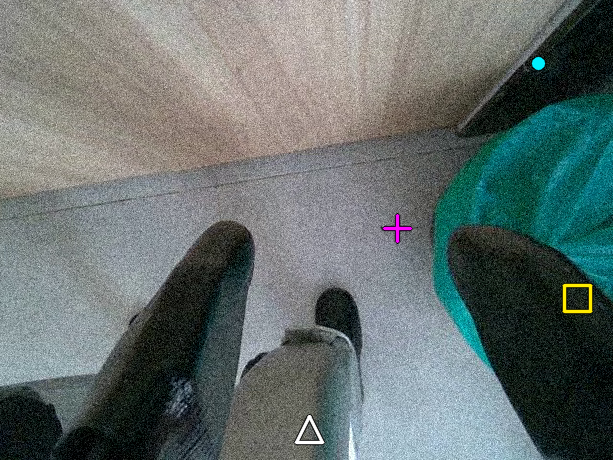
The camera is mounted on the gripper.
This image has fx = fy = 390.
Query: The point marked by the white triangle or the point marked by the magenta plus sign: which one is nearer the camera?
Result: point marked by the white triangle
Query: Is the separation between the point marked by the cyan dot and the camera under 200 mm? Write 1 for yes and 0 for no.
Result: 0
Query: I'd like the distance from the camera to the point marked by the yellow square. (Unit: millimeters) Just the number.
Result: 62
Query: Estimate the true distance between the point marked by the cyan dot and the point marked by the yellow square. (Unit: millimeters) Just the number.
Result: 411
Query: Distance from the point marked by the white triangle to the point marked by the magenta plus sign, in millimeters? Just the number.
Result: 483
